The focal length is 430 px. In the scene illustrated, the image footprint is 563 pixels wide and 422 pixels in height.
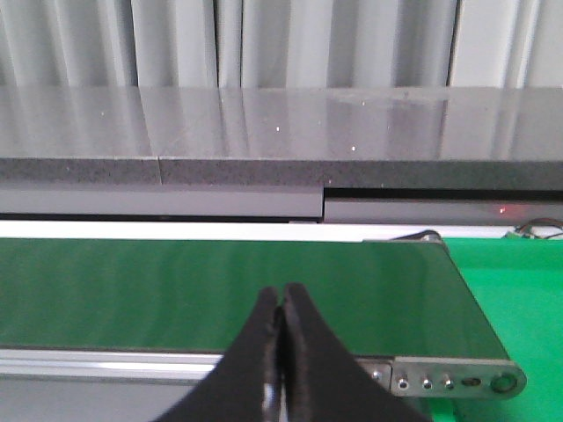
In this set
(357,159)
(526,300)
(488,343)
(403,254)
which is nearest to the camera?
(488,343)

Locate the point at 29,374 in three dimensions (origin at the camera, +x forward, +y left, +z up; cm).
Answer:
(29.7, 16.9, -11.8)

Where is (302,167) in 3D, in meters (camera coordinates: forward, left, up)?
(0.577, -0.031, 0.045)

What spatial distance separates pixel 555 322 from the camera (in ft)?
1.334

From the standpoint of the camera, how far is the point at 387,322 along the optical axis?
0.305 meters

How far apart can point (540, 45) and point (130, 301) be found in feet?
3.835

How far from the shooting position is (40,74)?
46.78 inches

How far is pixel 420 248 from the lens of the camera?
1.311 feet

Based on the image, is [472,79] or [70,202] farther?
[472,79]

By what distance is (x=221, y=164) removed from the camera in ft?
1.907

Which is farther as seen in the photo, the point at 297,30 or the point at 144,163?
the point at 297,30

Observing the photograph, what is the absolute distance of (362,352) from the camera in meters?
0.278

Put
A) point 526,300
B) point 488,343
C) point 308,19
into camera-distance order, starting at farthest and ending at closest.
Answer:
point 308,19, point 526,300, point 488,343

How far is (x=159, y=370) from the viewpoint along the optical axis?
287 mm

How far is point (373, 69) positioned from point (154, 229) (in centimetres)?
79.1

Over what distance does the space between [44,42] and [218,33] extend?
47.6 centimetres

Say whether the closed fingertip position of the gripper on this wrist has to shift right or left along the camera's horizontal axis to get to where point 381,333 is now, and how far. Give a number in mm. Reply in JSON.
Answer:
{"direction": "right", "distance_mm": 66}

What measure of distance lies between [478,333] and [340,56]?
3.104ft

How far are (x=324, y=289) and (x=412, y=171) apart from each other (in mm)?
287

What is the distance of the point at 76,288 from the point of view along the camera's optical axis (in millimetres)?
350

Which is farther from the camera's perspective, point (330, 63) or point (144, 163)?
point (330, 63)

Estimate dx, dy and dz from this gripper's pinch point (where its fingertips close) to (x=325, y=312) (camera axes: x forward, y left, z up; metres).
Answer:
(0.201, -0.032, -0.050)

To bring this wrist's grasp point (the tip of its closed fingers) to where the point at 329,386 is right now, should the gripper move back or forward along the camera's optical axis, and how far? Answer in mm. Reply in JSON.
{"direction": "back", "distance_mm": 47}

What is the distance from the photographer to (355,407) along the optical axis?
63mm

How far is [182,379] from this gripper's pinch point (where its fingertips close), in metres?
0.205

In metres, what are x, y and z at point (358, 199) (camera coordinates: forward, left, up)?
(0.610, -0.112, 0.002)

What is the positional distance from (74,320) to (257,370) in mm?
284
